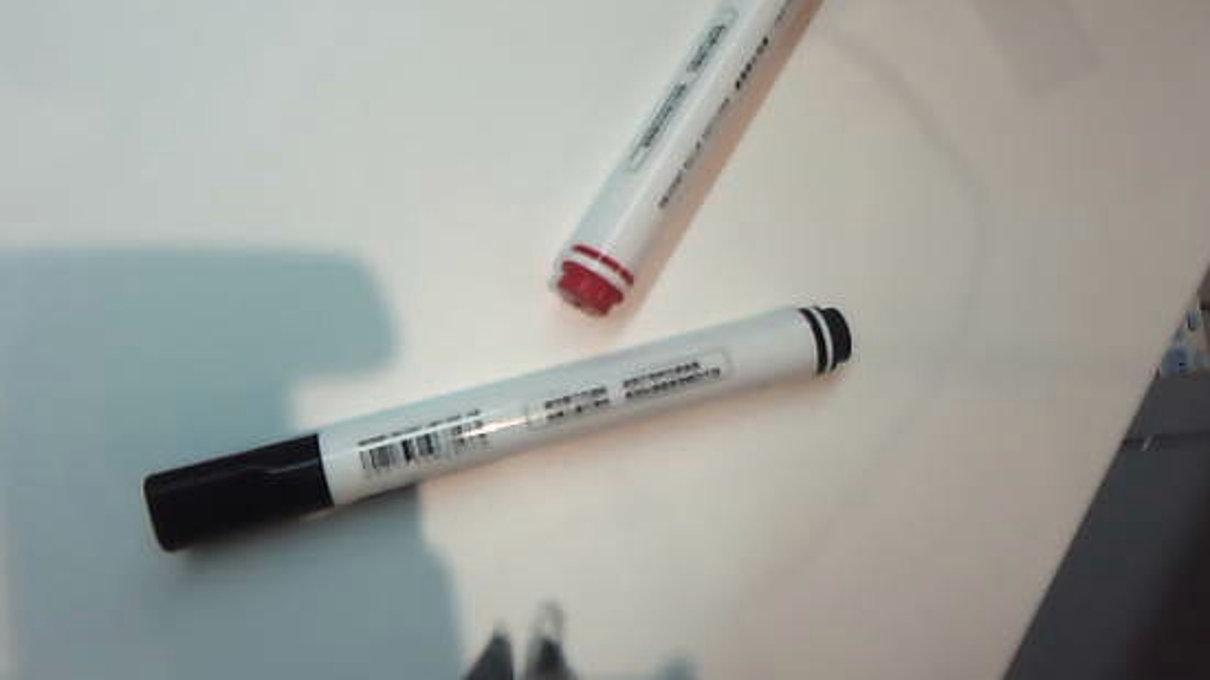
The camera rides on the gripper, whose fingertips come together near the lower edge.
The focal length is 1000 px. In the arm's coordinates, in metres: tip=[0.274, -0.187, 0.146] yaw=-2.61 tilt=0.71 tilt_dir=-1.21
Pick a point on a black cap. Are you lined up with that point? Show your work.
Black cap: at (205, 500)
Spot straight below the gripper: (487, 562)
Error right in the image ≈ -0.052 m
Error up in the image ≈ 0.012 m
Image right, in the arm's axes = (cos(yaw), sin(yaw)) = (cos(-2.61), sin(-2.61)) = (-0.862, -0.507)
Image up, in the arm's axes = (-sin(yaw), cos(yaw)) = (0.507, -0.862)
Move = error right × image right + error up × image up = -0.052 × (-0.862, -0.507) + 0.012 × (0.507, -0.862) = (0.051, 0.016) m
Goal = tip + move = (0.274, -0.187) + (0.051, 0.016) = (0.325, -0.171) m
Distance to move = √(0.051² + 0.016²) = 0.053 m
Lined up (within 0.02 m)? 0.053 ≥ 0.02, so no
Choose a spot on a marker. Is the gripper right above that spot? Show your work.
Marker: at (601, 262)
Spot straight below the gripper: (487, 562)
Error right in the image ≈ 0.020 m
Error up in the image ≈ 0.061 m
Image right, in the arm's axes = (cos(yaw), sin(yaw)) = (cos(-2.61), sin(-2.61)) = (-0.862, -0.507)
Image up, in the arm's axes = (-sin(yaw), cos(yaw)) = (0.507, -0.862)
Move = error right × image right + error up × image up = 0.020 × (-0.862, -0.507) + 0.061 × (0.507, -0.862) = (0.014, -0.063) m
Goal = tip + move = (0.274, -0.187) + (0.014, -0.063) = (0.288, -0.250) m
Distance to move = √(0.014² + (-0.063)²) = 0.065 m
Lined up (within 0.02 m)? 0.065 ≥ 0.02, so no
